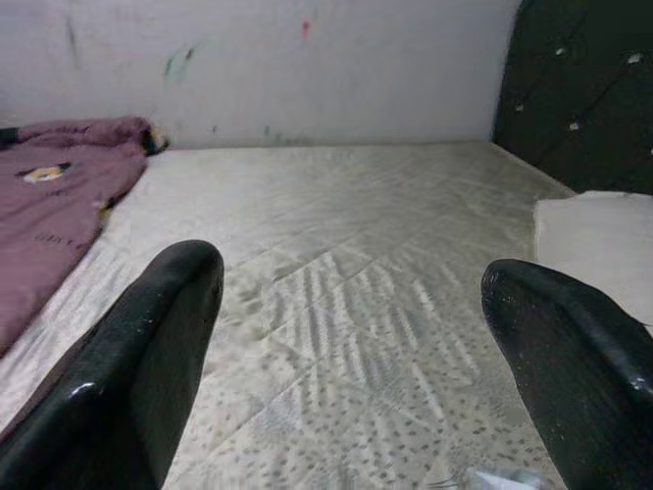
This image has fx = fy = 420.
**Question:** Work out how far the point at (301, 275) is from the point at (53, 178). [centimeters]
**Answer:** 77.7

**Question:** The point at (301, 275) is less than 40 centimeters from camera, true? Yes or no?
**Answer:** no

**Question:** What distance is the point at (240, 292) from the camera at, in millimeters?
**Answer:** 725

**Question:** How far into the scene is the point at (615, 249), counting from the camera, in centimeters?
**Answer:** 61.1

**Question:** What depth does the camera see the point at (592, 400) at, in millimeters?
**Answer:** 65

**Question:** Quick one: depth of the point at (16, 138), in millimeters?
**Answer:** 1269

